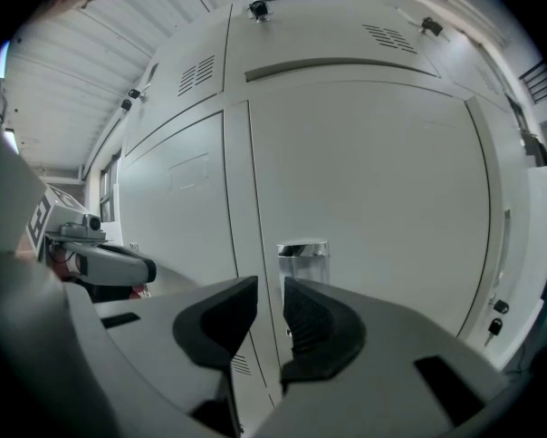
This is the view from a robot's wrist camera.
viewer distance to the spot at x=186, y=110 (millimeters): 135
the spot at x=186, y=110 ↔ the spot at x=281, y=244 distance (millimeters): 212
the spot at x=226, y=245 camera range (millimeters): 134
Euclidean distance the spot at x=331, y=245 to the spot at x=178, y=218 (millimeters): 169
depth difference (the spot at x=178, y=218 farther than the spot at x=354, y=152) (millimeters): 51
